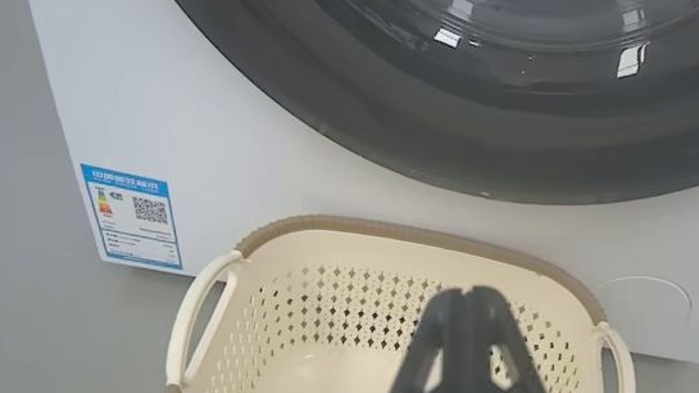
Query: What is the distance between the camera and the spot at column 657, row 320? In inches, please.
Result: about 19.7 in
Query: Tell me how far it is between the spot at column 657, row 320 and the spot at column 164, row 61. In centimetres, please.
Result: about 42.8 cm
